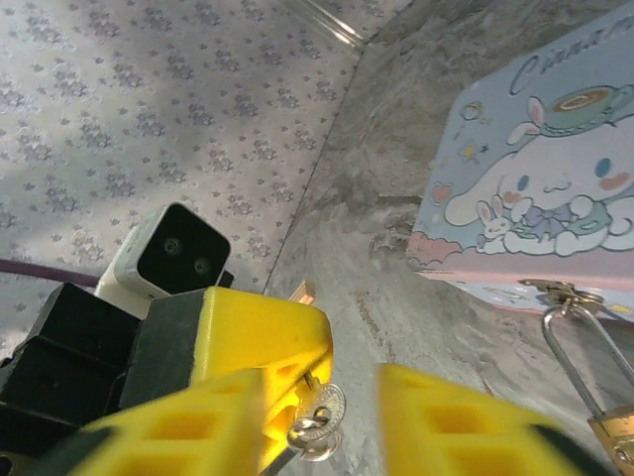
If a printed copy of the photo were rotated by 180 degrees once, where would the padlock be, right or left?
Left
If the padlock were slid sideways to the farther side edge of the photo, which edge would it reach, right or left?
Left
